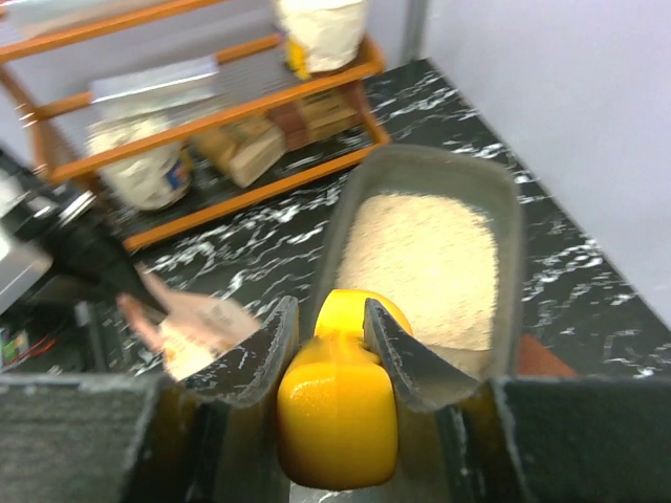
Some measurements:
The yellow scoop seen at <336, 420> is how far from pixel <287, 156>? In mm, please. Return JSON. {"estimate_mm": 682}
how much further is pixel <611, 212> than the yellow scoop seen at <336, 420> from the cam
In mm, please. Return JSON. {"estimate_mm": 513}
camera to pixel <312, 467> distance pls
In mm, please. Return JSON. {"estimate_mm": 74}
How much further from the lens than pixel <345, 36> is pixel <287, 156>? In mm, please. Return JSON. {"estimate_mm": 172}
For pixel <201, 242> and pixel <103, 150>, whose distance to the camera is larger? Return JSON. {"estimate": "pixel <201, 242>"}
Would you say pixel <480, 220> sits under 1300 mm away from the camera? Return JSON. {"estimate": true}
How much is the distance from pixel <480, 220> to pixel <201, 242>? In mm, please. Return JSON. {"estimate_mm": 442}
